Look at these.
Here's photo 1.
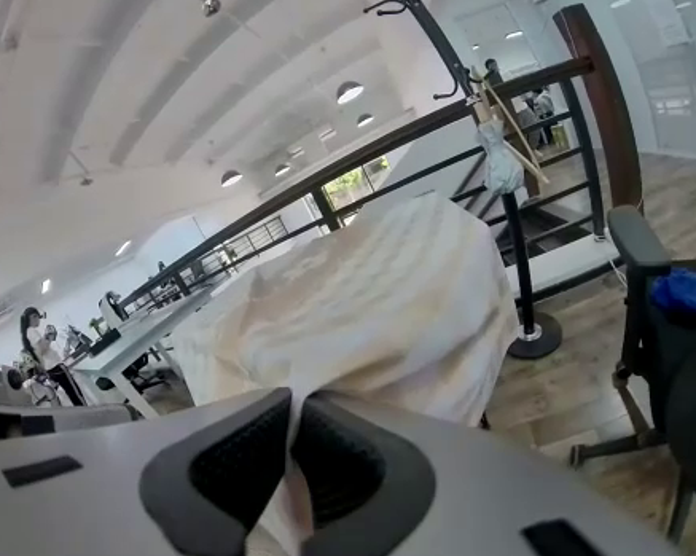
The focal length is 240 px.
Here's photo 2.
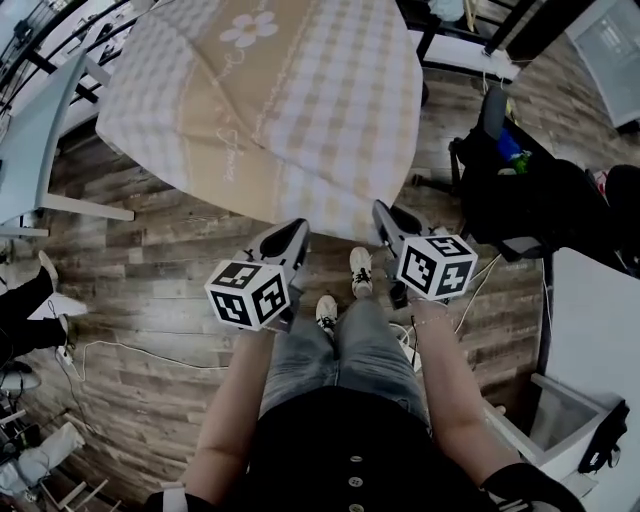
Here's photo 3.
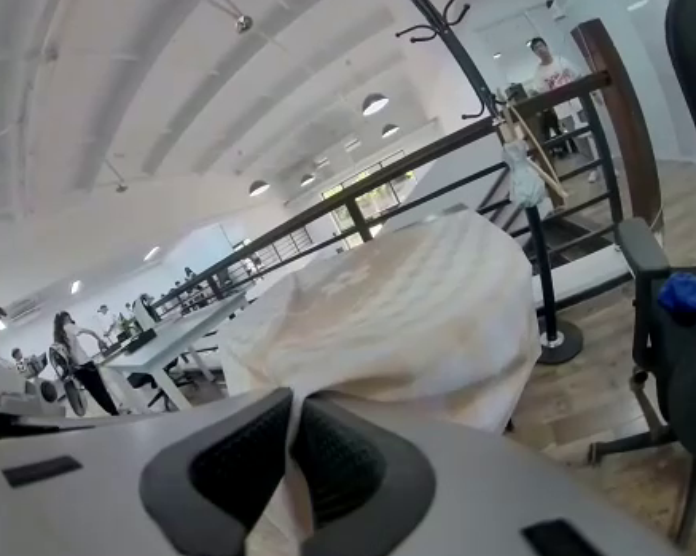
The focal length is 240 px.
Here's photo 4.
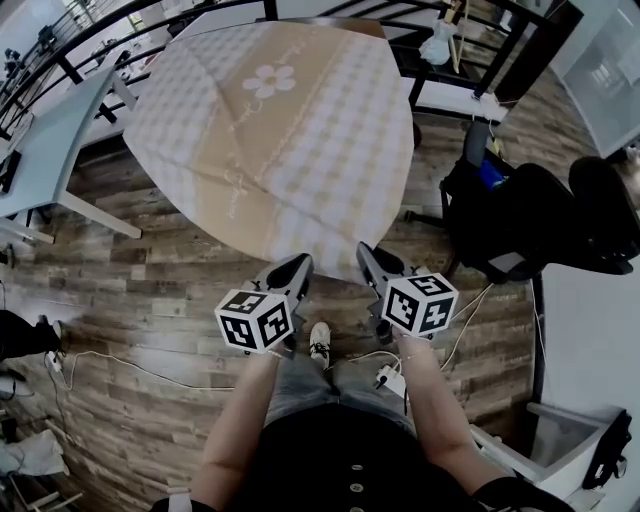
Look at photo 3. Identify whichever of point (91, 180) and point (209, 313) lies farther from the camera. point (91, 180)
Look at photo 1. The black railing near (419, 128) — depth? 0.99 metres
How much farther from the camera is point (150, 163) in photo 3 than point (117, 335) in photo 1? 2.10 metres
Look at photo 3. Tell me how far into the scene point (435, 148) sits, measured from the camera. 1.09 metres
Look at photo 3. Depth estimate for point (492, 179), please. 2.29 metres
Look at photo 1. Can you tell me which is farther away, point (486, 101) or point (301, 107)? point (301, 107)
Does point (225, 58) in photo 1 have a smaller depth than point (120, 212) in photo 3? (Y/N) Y
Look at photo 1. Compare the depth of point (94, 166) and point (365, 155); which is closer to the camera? point (365, 155)
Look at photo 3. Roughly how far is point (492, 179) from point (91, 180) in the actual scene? 5.80 metres
